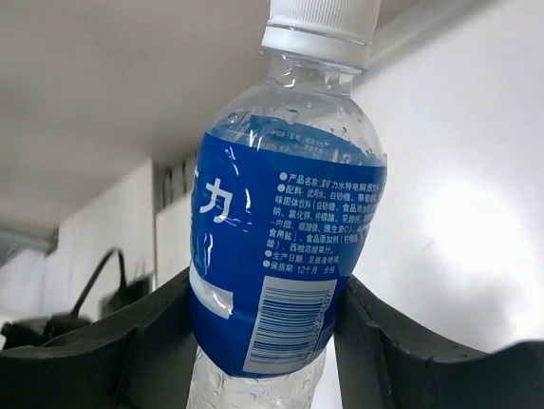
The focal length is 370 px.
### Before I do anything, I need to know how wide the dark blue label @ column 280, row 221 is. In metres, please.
About 0.045 m, judging by the image.

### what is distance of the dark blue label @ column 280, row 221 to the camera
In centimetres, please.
Depth: 9.0 cm.

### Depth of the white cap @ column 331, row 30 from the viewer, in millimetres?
Maybe 89 mm.

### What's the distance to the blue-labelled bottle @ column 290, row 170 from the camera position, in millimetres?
That's 86 mm.

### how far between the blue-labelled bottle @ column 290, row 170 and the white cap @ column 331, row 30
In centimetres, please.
Straight line: 3.6 cm.

